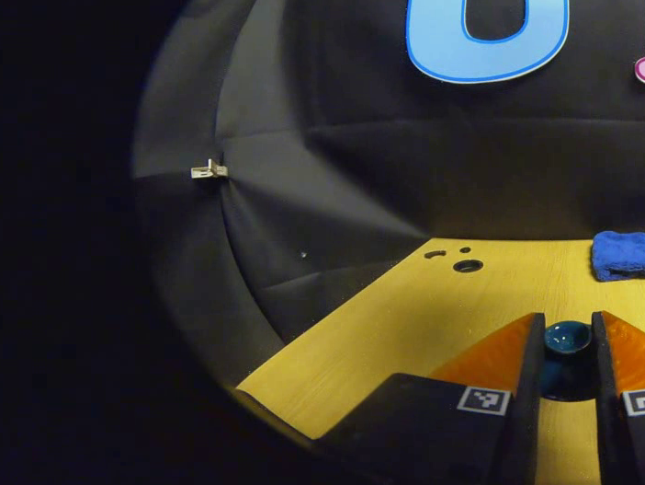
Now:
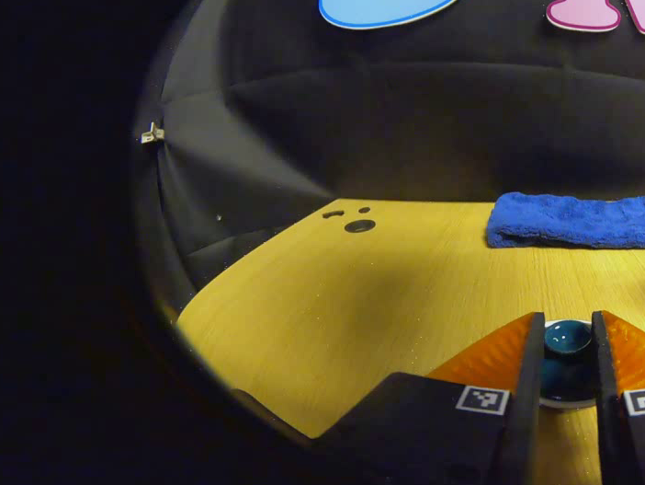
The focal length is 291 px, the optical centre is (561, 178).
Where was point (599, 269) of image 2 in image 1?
out of view
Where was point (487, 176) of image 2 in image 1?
[578, 215]
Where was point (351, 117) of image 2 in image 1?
[452, 165]
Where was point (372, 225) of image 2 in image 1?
[479, 264]
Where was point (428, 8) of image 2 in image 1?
[528, 65]
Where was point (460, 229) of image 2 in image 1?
[566, 266]
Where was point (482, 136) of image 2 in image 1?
[583, 183]
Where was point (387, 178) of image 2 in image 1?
[487, 219]
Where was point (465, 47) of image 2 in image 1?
[565, 103]
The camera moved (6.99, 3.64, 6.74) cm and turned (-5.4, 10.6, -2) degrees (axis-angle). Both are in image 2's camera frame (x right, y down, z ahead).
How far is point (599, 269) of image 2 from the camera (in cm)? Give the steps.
Same point in image 1: out of view, so can't triangulate
Depth ≈ 33.5 cm
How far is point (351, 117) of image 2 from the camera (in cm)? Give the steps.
Same point in image 1: (452, 165)
Lens distortion: too large to triangulate
Depth ≈ 39.4 cm
